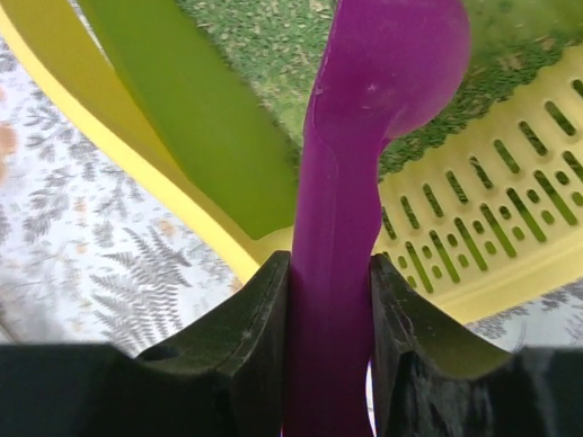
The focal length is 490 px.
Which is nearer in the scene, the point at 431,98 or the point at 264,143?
the point at 431,98

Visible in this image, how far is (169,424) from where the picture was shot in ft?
0.160

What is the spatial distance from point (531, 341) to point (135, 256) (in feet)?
1.045

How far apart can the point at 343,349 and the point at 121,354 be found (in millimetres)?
86

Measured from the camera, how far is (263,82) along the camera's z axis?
1.073 feet

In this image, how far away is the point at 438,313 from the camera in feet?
0.310

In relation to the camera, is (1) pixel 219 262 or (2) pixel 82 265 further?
(2) pixel 82 265

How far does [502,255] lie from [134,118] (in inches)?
7.48

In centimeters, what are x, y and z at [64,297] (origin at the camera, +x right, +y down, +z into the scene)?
(-21.9, 7.7, 49.4)

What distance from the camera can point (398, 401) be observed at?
0.077 meters

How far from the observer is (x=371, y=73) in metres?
0.129

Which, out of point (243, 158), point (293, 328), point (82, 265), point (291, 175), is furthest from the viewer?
point (82, 265)

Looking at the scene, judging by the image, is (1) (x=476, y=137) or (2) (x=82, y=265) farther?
(2) (x=82, y=265)

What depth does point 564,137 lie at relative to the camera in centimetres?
17.3

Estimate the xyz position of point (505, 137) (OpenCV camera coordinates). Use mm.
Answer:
(86, -32, 188)

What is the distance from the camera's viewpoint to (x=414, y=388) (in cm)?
6.1

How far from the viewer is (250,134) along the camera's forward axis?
32.0 centimetres

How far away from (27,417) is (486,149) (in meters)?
0.191

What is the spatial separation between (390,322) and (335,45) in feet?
0.252

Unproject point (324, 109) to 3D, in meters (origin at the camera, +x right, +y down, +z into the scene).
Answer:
(0.009, -0.029, 0.130)

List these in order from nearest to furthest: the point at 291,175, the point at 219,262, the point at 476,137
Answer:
the point at 476,137, the point at 291,175, the point at 219,262

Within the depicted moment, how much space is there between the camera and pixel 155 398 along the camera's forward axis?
0.045 meters

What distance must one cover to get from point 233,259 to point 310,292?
0.128 m
